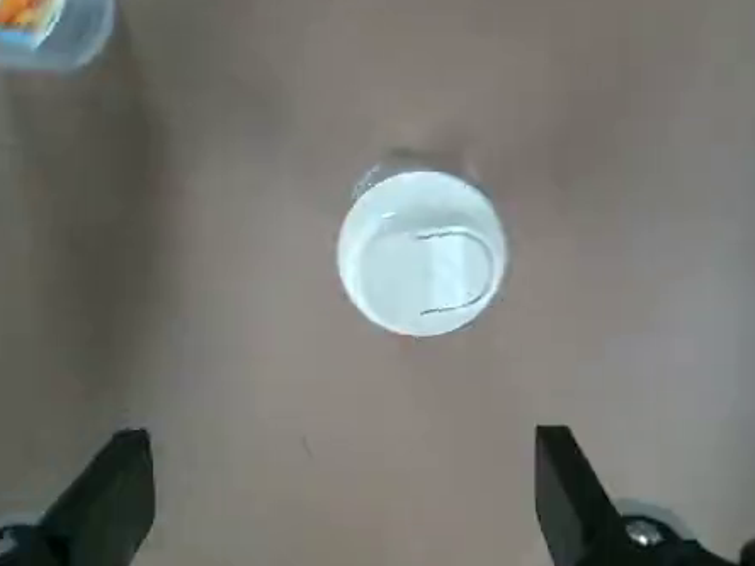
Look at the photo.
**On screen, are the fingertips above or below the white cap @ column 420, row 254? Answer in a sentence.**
The fingertips appear below the white cap @ column 420, row 254 in the shot.

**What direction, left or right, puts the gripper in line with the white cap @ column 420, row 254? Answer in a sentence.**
To bring the tool in line with the white cap @ column 420, row 254, nudge it right.

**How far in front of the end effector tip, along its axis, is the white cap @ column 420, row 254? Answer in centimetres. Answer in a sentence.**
Measured along the approach axis, the fingertips are short of the white cap @ column 420, row 254 by 5.1 centimetres.

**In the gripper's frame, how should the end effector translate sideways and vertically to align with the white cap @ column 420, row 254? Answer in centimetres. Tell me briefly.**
You'd move 1.9 centimetres right and 3.3 centimetres up.

